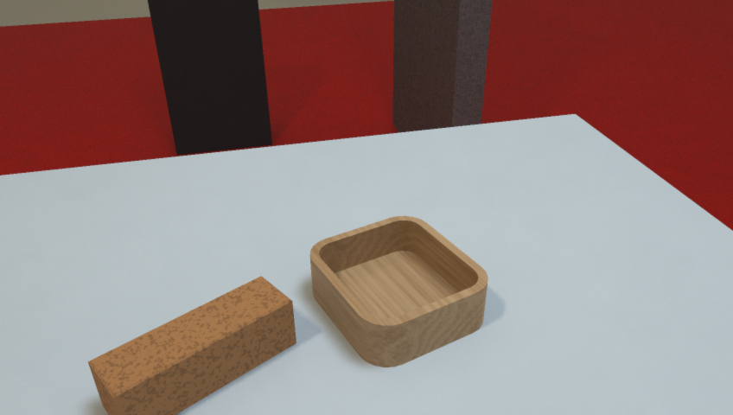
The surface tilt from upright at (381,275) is 90 degrees.
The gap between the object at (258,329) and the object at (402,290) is 2.1 cm.
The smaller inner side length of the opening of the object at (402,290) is 5.6 cm.
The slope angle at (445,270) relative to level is 90 degrees.
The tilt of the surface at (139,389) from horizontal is 89 degrees.
